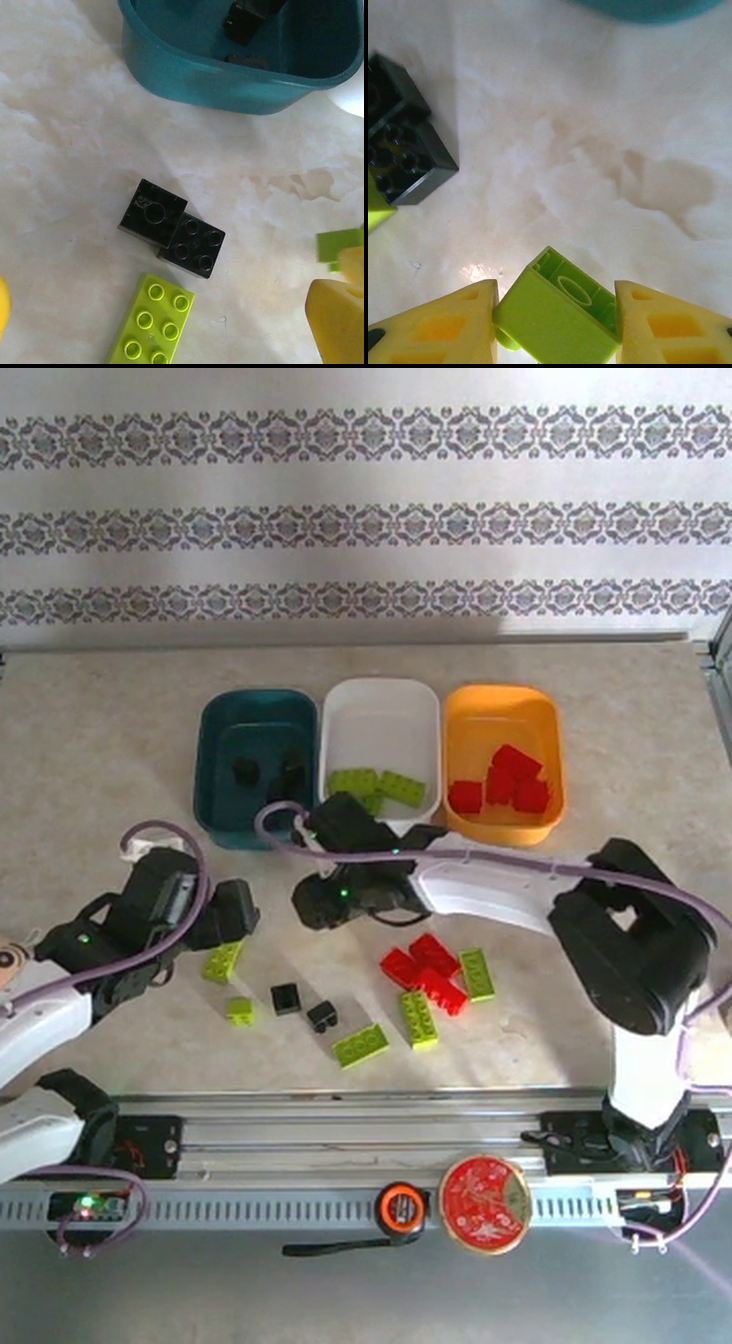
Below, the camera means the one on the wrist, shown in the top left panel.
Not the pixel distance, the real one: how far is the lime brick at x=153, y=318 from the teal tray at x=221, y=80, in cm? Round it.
14 cm.

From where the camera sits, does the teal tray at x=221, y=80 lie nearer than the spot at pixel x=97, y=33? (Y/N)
Y.

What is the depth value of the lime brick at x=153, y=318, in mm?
166 mm.

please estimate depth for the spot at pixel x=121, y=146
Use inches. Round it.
8 in.

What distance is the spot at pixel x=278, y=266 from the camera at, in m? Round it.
0.22 m.

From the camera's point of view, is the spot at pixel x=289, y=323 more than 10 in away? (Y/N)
N.

